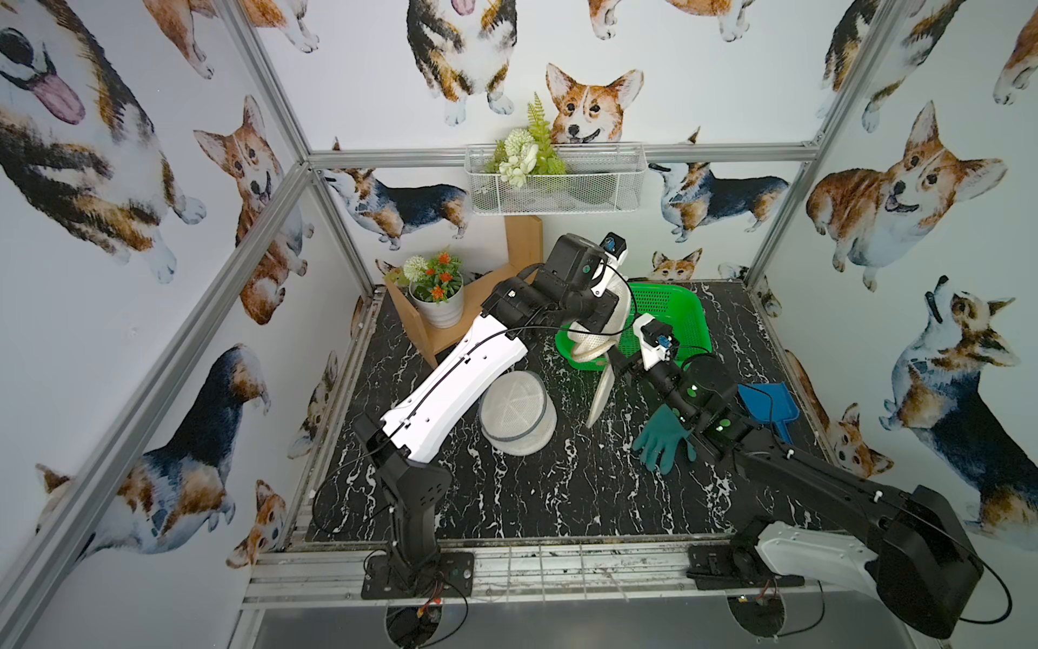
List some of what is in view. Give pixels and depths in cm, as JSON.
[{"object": "wooden shelf stand", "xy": [524, 251], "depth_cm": 106.2}, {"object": "green plastic basket", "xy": [684, 313], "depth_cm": 108.7}, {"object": "teal rubber glove", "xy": [659, 437], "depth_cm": 90.9}, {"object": "white plant pot", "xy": [441, 315], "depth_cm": 98.9}, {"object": "artificial fern and white flowers", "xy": [521, 153], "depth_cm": 80.9}, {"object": "artificial flower plant in pot", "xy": [435, 284], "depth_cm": 94.2}]
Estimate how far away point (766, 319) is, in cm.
121.4
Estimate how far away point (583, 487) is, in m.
0.861
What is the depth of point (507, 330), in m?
0.471
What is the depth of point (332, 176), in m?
0.989
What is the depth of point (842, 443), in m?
0.928
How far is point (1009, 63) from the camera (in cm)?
58.7
